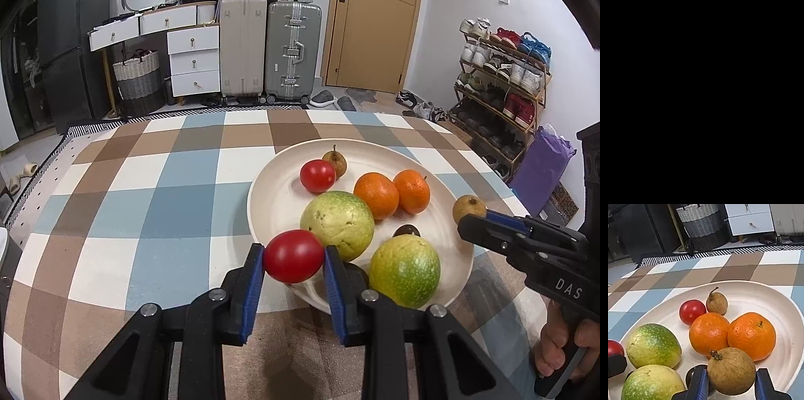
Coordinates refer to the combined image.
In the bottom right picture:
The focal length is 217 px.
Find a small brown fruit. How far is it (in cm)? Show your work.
Position in the image: (716, 302)
Endpoints: (707, 298), (727, 303)
Apparent size = √((727 - 707)² + (303 - 298)²) = 21 px
True size ≈ 2.4 cm
Depth = focal length × true size / apparent size = 217 × 2.4 / 21 = 24.8 cm
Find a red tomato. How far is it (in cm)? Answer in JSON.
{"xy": [691, 311], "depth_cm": 23.5}
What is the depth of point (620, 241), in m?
2.137
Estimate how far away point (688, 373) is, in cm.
16.9
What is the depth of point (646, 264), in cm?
196.7
